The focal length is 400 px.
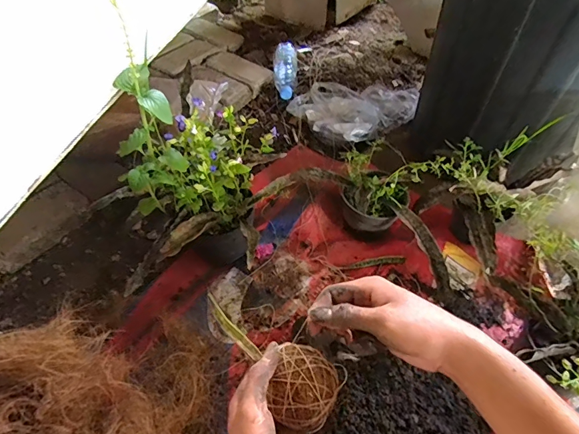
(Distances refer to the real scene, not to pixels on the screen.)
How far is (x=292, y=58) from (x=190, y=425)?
996mm

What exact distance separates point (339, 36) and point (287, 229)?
0.90m

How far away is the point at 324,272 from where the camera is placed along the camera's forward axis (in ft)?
2.56

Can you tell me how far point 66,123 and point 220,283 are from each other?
381mm

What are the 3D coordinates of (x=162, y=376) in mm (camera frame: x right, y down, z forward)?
(-193, 242, 605)

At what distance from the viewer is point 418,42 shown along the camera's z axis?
1.35 metres

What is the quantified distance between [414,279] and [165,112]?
0.54 meters

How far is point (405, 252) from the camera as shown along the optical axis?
2.759 ft

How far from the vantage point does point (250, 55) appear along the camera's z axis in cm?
130.3

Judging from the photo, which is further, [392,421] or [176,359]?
[176,359]

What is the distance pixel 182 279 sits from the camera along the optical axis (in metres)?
0.78

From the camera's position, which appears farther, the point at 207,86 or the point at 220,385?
the point at 207,86

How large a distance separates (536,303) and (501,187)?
0.766ft

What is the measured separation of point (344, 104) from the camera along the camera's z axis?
1.09m

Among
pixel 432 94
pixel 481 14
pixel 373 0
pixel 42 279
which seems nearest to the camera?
pixel 481 14

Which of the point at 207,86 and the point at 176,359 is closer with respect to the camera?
the point at 176,359

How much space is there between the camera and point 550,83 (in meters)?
0.69

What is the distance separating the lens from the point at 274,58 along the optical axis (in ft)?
4.00

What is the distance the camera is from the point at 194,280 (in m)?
0.77

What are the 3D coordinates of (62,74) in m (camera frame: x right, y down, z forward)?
(-0.297, -0.186, 0.523)

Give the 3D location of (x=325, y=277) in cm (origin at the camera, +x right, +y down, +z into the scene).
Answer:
(7.0, 11.7, 77.8)

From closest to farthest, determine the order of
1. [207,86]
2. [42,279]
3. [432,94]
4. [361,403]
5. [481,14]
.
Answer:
[361,403] → [481,14] → [42,279] → [432,94] → [207,86]

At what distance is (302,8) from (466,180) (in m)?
1.07
